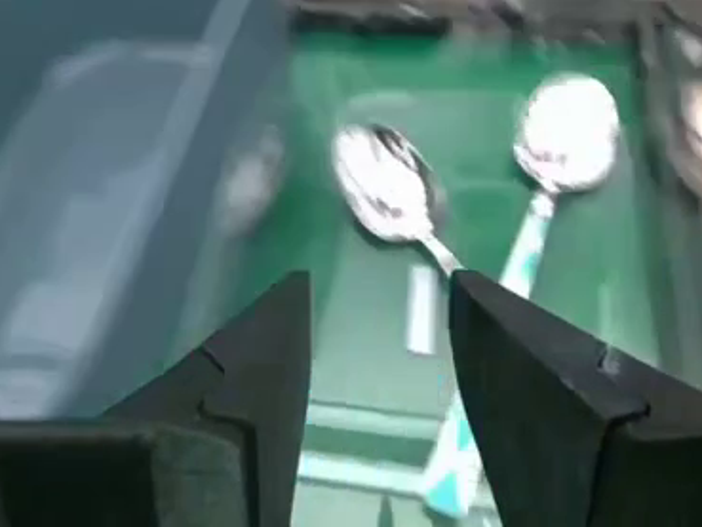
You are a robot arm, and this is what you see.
end effector aim correction toward the teal-and-white diamond handle at (x=453, y=467) - 0.036 m right / 0.111 m down.
the teal-and-white diamond-patterned spoon at (x=567, y=136) z distance from camera - 0.280 m.
fingertip approach offset of the teal-and-white diamond handle at (x=453, y=467) - 0.072 m.
L/R offset from the jaws to the teal-and-white diamond-patterned spoon at (x=567, y=136) - 0.101 m right.
